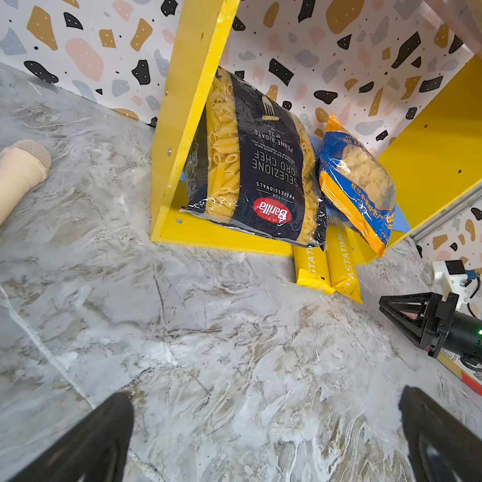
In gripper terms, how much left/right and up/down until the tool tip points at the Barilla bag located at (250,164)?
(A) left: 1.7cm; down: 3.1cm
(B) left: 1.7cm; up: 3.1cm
B
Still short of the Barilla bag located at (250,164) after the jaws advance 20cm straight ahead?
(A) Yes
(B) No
A
